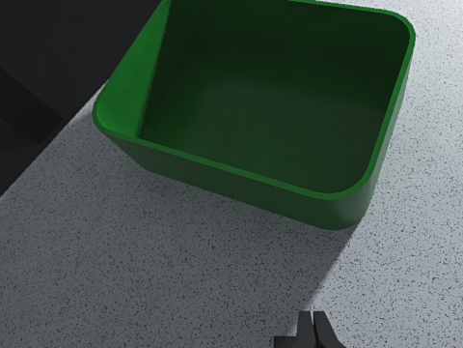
(1) Current distance from fingertips to the point at (75, 344) (meters)?
Solution: 0.339
(2) Current distance from fingertips to the bin at (264, 101) (meters)?
Solution: 0.354
(3) Current distance from fingertips to the point at (330, 57) (meters)?
Solution: 0.390
(4) Current distance from fingertips to the point at (290, 121) (meters)?
Solution: 0.324
